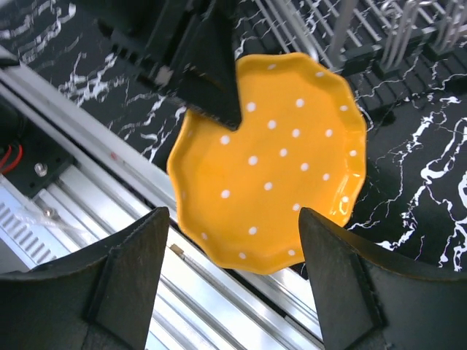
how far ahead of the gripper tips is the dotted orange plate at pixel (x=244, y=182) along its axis 0.076 metres along the approach axis.
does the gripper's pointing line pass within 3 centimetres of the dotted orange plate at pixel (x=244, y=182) No
